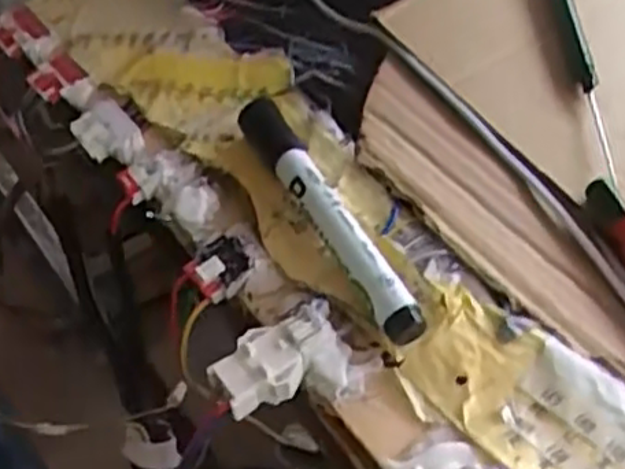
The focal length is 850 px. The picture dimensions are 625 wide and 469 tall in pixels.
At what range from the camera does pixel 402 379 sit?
12.59 inches

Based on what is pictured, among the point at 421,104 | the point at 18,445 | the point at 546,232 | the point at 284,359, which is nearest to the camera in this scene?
the point at 284,359

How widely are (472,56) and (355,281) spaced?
0.499 ft

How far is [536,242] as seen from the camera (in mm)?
360

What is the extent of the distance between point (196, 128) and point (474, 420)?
0.186m

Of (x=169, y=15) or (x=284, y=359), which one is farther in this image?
(x=169, y=15)

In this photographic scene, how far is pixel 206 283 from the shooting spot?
1.116ft

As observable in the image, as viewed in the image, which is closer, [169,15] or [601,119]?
[601,119]

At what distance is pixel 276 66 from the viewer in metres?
0.419

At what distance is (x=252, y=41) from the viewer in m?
0.443

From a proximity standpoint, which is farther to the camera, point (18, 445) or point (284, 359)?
point (18, 445)

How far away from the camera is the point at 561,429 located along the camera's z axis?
0.300 metres

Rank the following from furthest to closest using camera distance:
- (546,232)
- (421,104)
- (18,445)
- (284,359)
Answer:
1. (18,445)
2. (421,104)
3. (546,232)
4. (284,359)

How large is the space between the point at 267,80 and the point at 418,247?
123 millimetres

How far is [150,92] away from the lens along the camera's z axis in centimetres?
42.2

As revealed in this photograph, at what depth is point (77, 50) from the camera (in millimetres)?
444

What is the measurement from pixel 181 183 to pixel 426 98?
126 millimetres

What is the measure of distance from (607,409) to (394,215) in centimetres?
11.5

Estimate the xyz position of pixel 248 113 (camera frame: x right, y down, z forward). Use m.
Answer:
(-0.029, -0.056, 0.389)

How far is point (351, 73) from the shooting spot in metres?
0.433

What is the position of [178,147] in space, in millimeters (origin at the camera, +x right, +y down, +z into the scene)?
(-62, -40, 392)

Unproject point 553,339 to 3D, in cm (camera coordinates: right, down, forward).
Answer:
(9.0, 3.9, 32.2)

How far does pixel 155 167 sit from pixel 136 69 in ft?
0.239
